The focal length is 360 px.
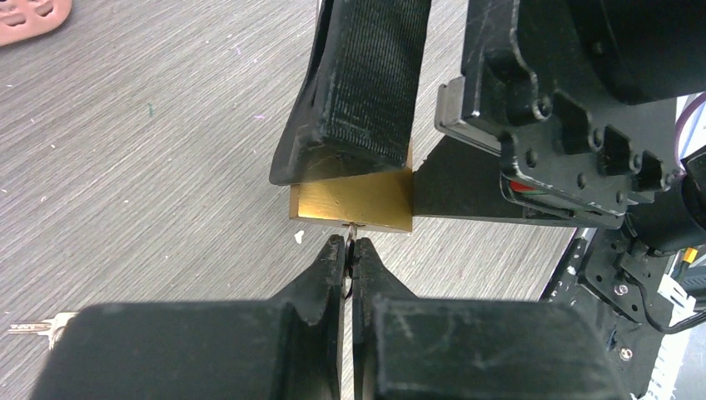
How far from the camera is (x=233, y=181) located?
0.290m

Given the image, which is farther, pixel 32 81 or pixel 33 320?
pixel 32 81

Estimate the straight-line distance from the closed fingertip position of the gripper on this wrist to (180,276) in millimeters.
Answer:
166

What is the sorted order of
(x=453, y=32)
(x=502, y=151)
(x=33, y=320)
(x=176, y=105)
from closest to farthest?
1. (x=502, y=151)
2. (x=33, y=320)
3. (x=176, y=105)
4. (x=453, y=32)

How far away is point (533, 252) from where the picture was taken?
0.330m

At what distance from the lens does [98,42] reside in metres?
0.304

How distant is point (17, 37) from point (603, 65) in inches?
15.21

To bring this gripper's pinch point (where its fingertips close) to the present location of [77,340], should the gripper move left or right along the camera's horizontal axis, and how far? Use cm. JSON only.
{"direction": "left", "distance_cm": 2.3}

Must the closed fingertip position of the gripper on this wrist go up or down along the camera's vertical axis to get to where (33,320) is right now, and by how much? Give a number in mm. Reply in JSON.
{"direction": "down", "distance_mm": 58}

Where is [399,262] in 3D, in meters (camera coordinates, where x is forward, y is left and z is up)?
(0.297, -0.038, -0.050)

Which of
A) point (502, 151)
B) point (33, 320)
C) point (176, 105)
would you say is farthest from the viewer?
point (176, 105)

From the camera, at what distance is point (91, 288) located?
242 millimetres

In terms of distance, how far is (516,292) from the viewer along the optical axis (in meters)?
0.313

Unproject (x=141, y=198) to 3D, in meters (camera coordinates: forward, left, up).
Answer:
(0.269, 0.159, 0.003)

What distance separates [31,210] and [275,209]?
169 mm

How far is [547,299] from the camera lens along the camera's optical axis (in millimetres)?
317

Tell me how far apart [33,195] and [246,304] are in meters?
0.309

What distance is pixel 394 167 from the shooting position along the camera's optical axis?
0.073m

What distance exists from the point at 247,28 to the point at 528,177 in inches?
13.73

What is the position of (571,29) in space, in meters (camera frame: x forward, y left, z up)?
(0.063, -0.039, 0.031)

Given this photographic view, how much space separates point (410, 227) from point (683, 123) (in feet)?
1.197

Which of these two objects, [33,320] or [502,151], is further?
[33,320]

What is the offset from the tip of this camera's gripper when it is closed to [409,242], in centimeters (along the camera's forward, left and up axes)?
(15.6, -5.0, -1.6)

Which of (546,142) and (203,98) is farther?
(203,98)

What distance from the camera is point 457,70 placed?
0.387 metres

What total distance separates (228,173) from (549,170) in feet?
0.860

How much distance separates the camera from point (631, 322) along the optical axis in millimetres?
324
